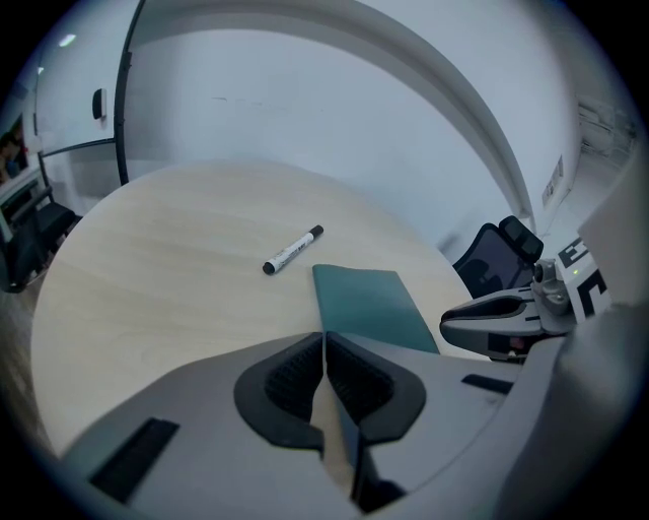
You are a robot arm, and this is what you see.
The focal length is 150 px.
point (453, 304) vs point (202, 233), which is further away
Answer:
Point (453, 304)
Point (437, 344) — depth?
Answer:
19.2 cm
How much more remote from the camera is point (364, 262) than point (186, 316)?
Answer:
17.2 cm
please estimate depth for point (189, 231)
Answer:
19.9 cm
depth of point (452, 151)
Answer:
68.2 cm
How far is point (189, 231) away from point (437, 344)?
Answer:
44.0 cm
